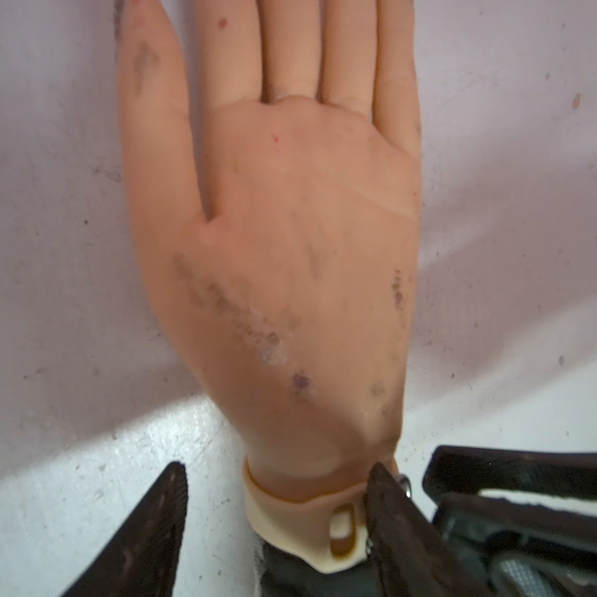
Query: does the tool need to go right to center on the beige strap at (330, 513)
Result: Yes
